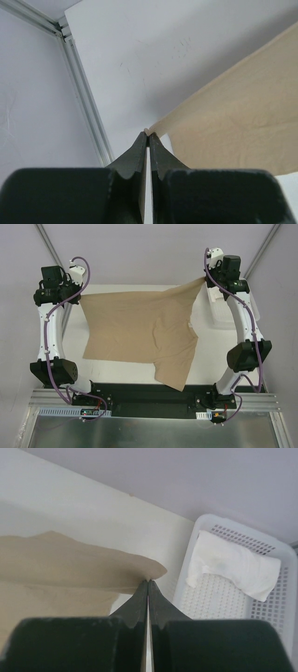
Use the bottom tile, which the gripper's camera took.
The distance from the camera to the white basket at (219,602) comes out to 478 millimetres.
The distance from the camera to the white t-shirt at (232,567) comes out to 425 millimetres.
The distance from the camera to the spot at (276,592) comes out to 438 millimetres.
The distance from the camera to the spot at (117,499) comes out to 494 millimetres.
